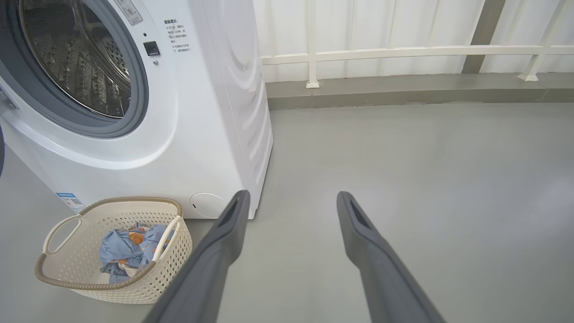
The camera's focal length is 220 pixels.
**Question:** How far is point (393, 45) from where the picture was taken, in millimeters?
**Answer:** 1075 mm

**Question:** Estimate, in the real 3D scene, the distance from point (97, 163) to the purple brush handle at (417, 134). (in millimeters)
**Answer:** I don't see a purple brush handle.

